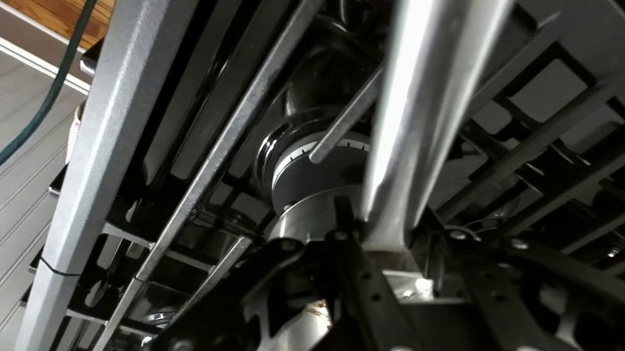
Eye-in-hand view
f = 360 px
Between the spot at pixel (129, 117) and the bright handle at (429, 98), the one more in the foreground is the bright handle at (429, 98).
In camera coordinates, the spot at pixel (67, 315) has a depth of 363 millimeters.
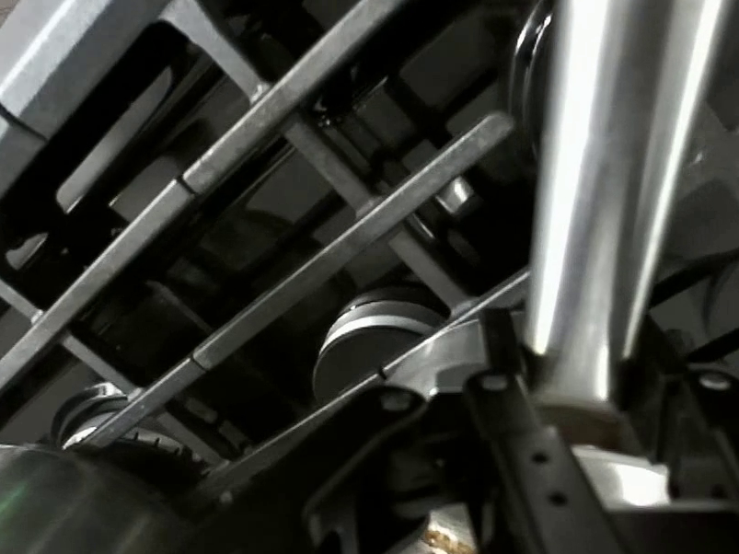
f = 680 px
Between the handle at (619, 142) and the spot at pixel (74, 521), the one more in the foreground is the handle at (619, 142).
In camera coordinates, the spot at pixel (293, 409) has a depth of 372 millimeters.
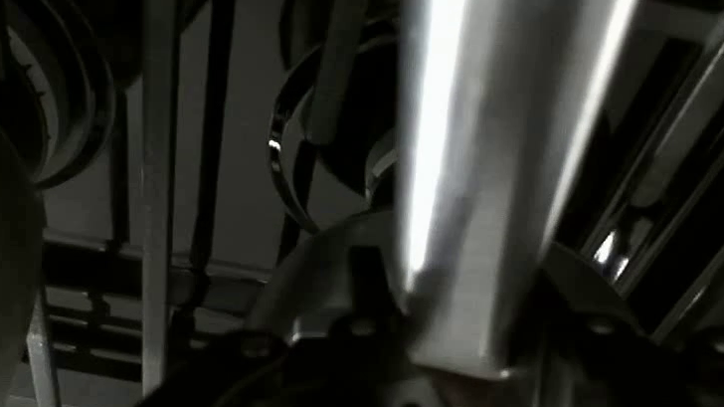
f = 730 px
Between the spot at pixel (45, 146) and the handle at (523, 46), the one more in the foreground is the handle at (523, 46).
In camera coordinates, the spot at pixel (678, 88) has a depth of 226 millimeters.
